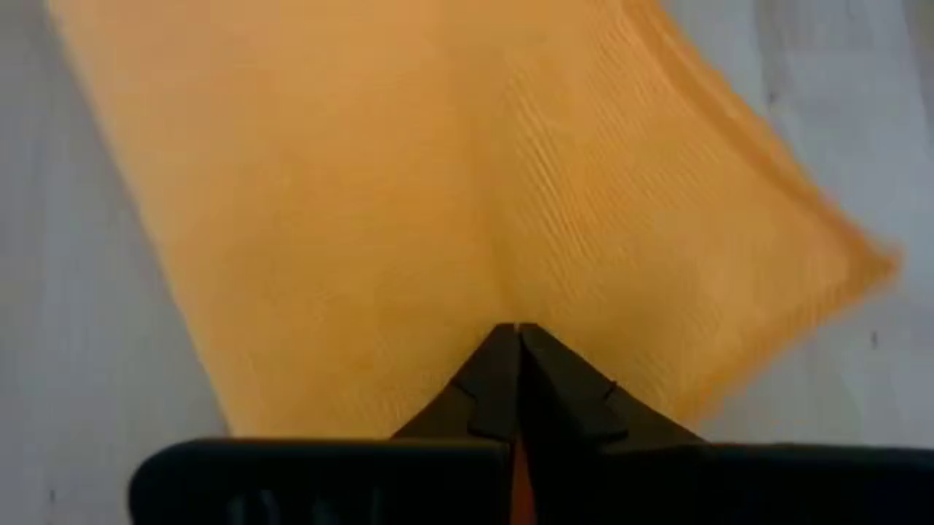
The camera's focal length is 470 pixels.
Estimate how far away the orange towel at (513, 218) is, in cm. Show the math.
Actual span ≈ 17.3 cm
Opposite edges: (143, 218), (841, 218)
Span in the image = 841 - 143 = 698 px
Depth = focal length * actual span / span in the image = 470 * 17.3 / 698 = 11.6 cm
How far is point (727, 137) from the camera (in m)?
0.122
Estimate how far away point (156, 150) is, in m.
0.113
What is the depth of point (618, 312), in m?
0.112
